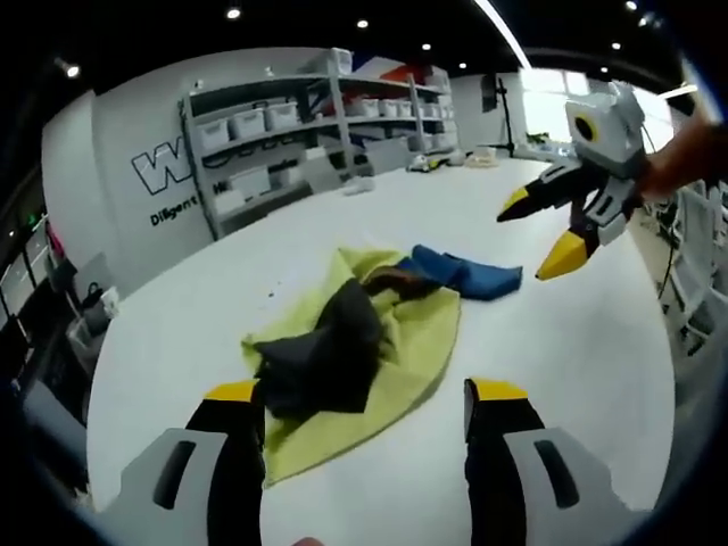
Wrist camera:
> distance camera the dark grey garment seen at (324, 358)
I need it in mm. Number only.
195
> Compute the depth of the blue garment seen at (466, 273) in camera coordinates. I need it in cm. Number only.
30.2
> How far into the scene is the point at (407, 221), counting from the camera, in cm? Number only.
55.5
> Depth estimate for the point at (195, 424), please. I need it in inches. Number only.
2.1
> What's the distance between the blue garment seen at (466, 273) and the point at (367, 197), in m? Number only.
0.620
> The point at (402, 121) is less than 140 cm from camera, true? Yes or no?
No.
